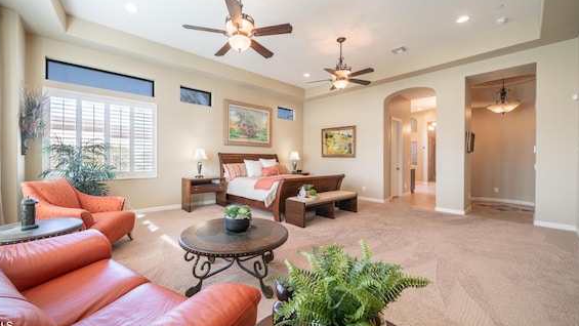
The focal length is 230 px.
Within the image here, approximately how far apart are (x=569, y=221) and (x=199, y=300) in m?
5.66

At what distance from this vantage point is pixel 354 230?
12.5ft

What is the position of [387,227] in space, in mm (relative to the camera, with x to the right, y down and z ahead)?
(1620, 1059, 3997)

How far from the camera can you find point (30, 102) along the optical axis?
3176 millimetres

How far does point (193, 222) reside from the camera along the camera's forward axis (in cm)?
406

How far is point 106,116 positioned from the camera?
166 inches

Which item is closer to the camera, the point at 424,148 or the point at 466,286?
the point at 466,286

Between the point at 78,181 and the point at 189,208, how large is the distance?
1918mm

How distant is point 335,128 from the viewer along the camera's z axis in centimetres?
703

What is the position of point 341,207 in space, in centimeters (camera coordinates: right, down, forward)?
(112, 97, 520)

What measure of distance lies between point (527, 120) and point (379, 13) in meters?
5.33

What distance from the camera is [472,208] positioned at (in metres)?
5.58

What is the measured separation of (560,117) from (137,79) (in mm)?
7576

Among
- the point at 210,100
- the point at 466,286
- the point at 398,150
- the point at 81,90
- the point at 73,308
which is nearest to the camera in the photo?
the point at 73,308

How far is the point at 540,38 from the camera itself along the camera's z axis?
12.5 feet

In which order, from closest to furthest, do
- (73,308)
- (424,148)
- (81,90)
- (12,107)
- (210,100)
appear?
(73,308)
(12,107)
(81,90)
(210,100)
(424,148)

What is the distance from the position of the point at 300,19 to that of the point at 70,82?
4.09 m

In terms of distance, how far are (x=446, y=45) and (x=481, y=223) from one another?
3.34 metres

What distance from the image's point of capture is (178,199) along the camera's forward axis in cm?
516

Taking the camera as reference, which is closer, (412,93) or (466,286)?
(466,286)

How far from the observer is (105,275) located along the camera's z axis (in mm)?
1372

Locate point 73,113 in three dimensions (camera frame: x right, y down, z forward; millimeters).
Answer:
(-3779, -870, 3873)

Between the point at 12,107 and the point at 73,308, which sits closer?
the point at 73,308
